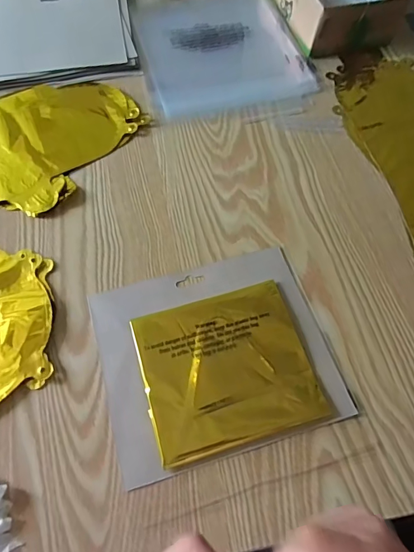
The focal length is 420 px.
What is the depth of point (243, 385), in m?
0.35
